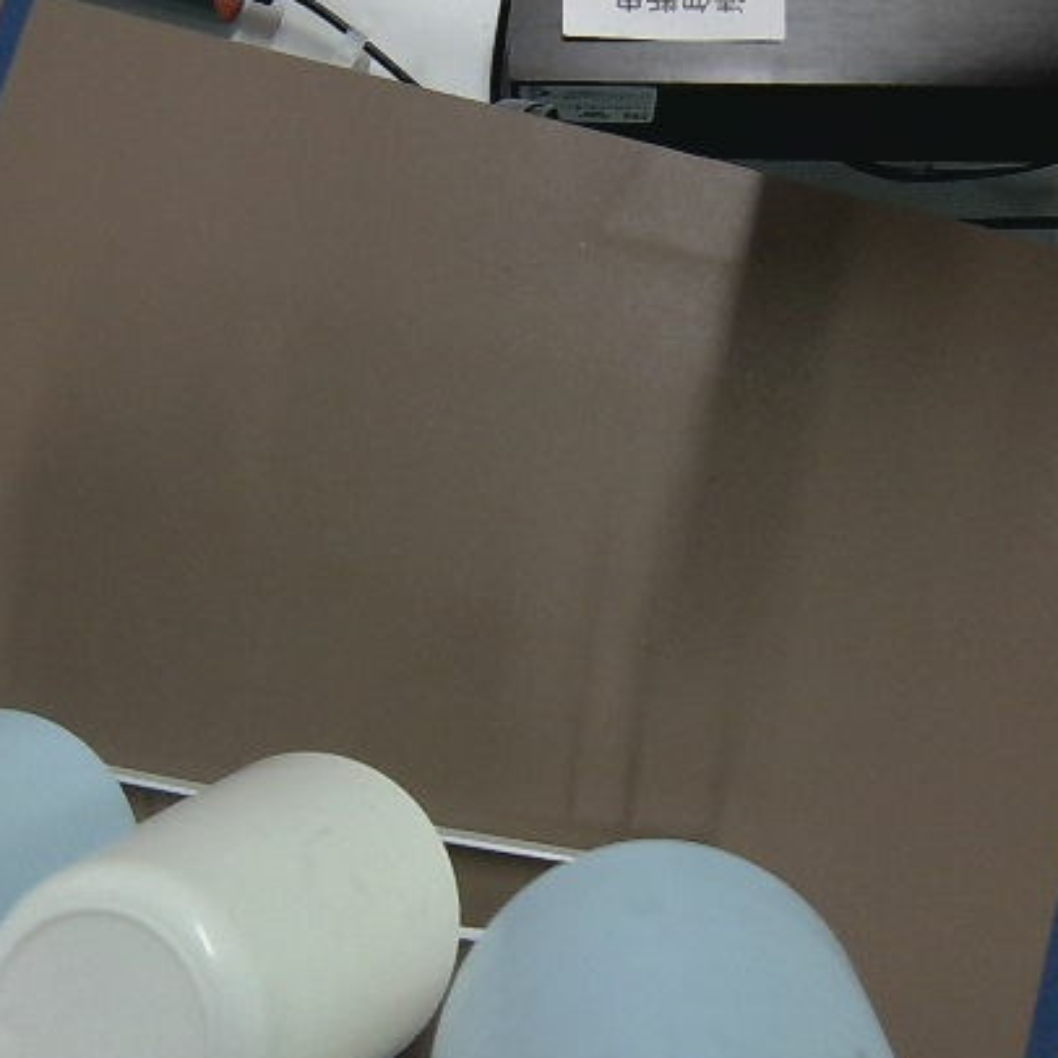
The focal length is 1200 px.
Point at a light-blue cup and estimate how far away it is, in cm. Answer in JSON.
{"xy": [657, 994], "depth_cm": 15.2}
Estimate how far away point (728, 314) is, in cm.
38.4
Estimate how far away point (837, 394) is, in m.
0.381
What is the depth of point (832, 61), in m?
0.428
